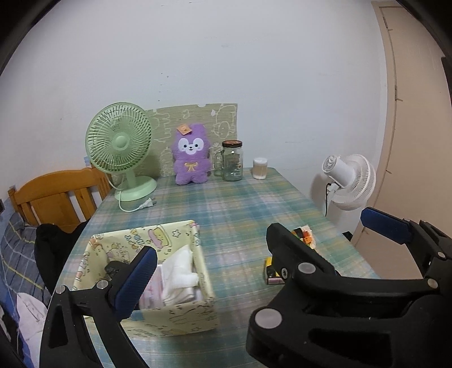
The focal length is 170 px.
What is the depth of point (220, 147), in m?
0.692
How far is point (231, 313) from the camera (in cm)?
22.9
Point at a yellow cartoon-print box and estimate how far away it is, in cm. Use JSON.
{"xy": [121, 245], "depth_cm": 25.4}
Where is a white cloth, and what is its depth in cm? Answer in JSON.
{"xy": [179, 280], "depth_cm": 21.0}
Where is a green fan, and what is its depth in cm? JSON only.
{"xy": [118, 133], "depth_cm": 39.2}
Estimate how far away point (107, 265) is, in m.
0.228
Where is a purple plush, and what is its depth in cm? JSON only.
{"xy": [190, 148], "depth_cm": 58.3}
